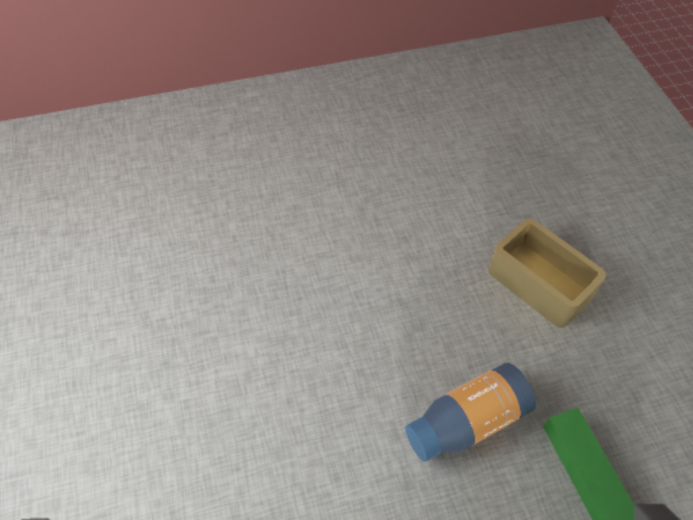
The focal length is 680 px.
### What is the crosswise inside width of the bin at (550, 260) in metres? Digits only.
0.041

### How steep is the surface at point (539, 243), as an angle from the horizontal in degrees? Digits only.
90

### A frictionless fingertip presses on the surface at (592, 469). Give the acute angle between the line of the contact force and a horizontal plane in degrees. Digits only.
90

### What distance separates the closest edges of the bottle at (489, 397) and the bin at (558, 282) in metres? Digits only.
0.075

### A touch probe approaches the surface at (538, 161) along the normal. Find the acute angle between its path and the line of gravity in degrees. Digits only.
0

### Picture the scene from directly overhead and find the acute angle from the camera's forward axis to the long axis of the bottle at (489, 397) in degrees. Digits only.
59

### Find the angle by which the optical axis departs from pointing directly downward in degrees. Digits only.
34

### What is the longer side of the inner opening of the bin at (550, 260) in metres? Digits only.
0.075

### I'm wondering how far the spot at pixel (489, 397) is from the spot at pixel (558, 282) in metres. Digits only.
0.156

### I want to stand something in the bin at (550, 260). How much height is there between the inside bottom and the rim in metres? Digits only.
0.030

